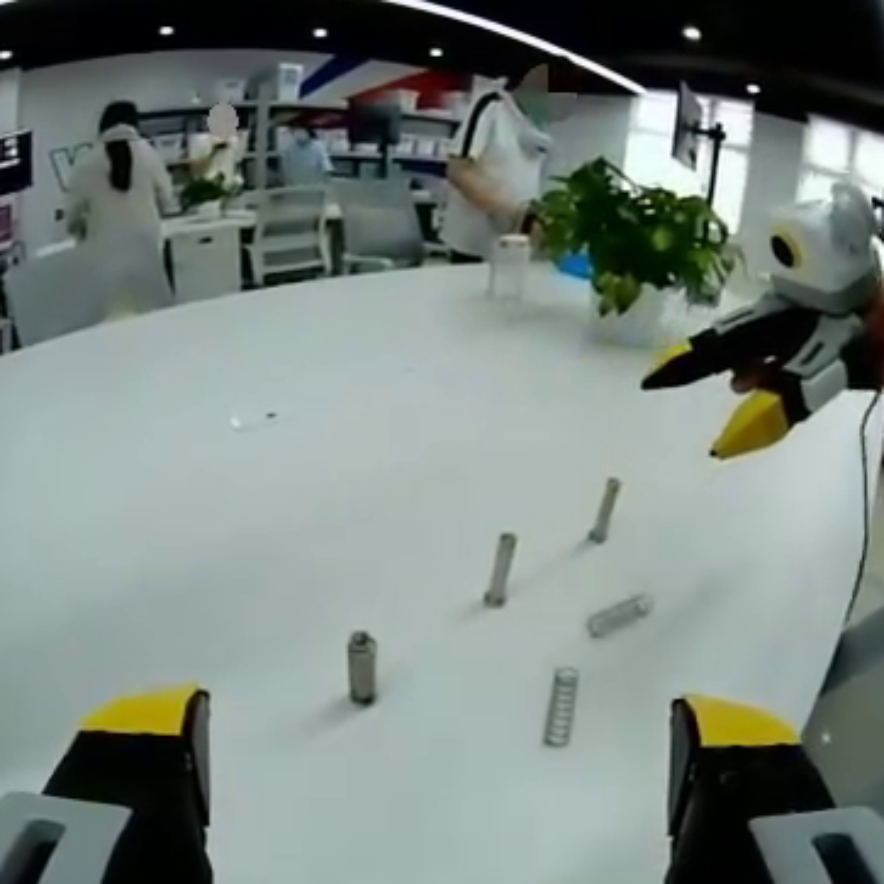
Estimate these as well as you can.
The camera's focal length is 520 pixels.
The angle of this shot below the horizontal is 30 degrees.
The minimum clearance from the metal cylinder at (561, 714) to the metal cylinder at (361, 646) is 9.7 centimeters.
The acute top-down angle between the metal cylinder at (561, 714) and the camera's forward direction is 13 degrees.
